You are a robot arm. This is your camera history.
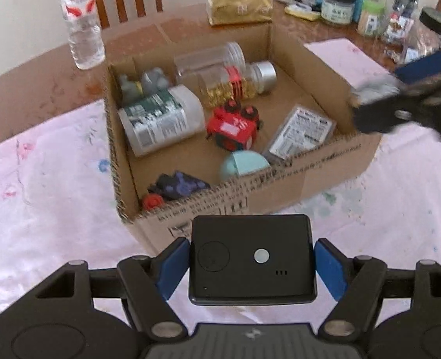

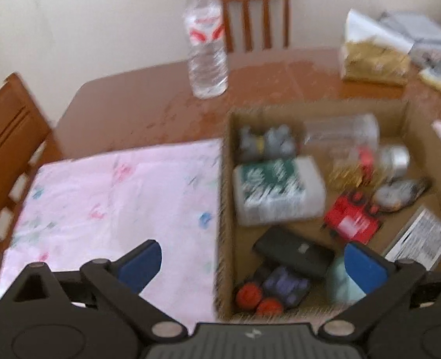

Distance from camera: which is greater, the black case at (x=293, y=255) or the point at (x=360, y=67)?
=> The point at (x=360, y=67)
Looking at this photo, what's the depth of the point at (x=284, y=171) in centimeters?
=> 28.2 centimeters
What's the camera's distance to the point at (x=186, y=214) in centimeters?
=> 33.5 centimeters
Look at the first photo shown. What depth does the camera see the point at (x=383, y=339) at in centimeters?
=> 5.0 centimeters
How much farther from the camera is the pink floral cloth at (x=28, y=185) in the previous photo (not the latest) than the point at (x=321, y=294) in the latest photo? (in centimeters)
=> 8.4 centimeters
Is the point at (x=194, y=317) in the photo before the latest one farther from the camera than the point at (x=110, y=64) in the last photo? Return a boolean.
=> False
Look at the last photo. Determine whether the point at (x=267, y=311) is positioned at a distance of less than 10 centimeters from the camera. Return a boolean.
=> False
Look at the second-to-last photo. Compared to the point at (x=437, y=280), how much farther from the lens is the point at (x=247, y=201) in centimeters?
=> 16.8 centimeters
